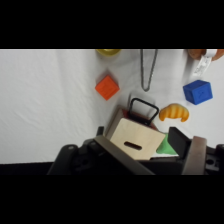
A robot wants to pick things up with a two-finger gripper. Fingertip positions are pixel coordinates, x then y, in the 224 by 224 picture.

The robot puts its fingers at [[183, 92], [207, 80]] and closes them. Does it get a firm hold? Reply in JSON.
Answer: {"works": true}

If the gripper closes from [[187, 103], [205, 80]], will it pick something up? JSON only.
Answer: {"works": true}

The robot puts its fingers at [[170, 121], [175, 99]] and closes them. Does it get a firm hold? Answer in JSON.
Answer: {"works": true}

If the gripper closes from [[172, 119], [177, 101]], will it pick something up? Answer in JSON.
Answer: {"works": true}

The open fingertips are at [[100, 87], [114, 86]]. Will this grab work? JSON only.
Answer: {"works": false, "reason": "too_narrow"}

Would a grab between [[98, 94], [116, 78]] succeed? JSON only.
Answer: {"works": true}

